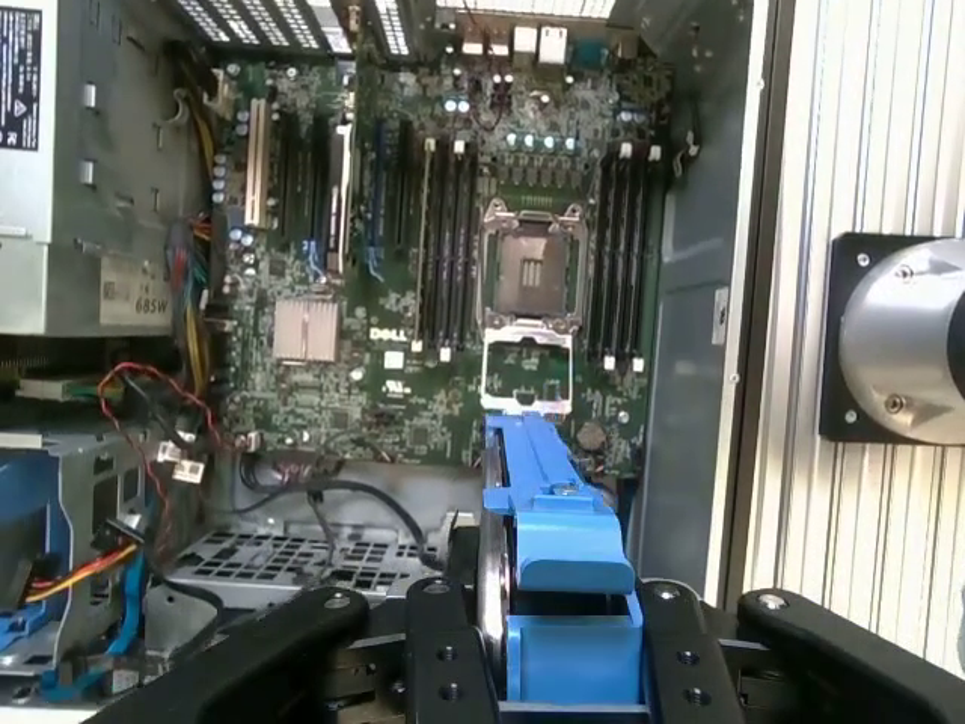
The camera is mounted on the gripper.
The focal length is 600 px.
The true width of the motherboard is 30.9 cm.
